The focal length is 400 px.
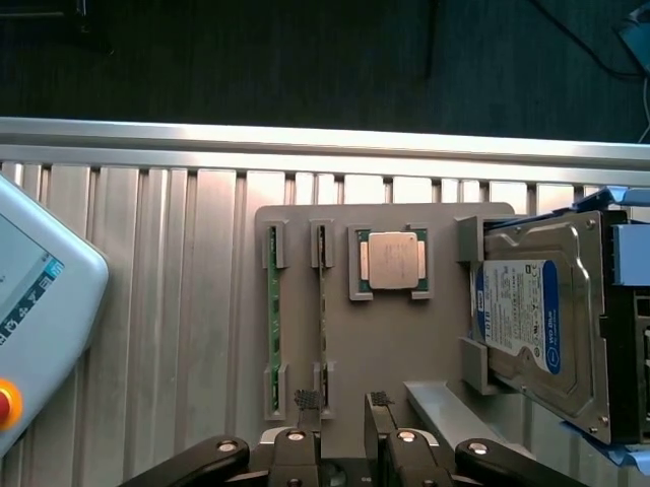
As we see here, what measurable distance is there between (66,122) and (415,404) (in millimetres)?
352

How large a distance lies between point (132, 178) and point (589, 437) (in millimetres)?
345

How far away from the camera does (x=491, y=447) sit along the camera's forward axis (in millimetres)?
99

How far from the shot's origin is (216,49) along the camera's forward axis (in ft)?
3.890

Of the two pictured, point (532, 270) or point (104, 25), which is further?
point (104, 25)

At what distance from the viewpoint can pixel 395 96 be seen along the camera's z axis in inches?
46.98

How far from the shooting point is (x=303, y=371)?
311 millimetres

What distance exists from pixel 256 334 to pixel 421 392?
0.441 ft

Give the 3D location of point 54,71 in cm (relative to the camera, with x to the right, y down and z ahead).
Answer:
(-79.4, -52.0, 116.2)

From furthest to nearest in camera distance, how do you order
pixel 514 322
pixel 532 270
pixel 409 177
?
1. pixel 409 177
2. pixel 514 322
3. pixel 532 270

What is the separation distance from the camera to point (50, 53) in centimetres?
116.6

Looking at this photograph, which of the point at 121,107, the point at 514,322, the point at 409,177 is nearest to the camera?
the point at 514,322

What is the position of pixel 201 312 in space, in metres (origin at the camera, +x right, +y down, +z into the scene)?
(-0.098, 0.052, 0.320)

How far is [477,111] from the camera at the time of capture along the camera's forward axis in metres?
1.199

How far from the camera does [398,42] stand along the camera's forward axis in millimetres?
1209

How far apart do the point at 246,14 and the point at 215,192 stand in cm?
110.6

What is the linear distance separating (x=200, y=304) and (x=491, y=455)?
0.869 ft

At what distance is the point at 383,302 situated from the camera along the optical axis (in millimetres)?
315

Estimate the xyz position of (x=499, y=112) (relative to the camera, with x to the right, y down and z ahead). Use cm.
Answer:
(52.9, -41.2, 120.1)

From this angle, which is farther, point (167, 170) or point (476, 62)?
point (476, 62)

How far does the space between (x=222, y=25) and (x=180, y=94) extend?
0.818ft

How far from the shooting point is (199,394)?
1.039 feet
